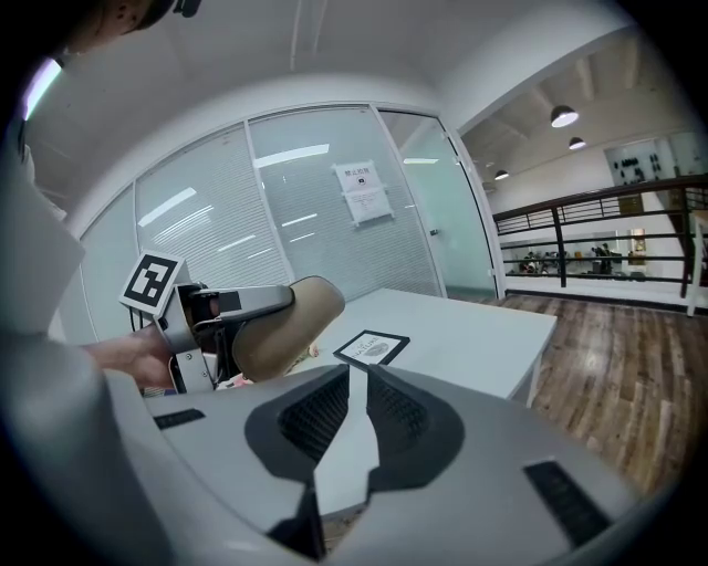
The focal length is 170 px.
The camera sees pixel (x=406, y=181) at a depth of 125cm.
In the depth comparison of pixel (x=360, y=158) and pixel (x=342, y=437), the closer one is pixel (x=342, y=437).
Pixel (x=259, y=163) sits 92cm from the camera.
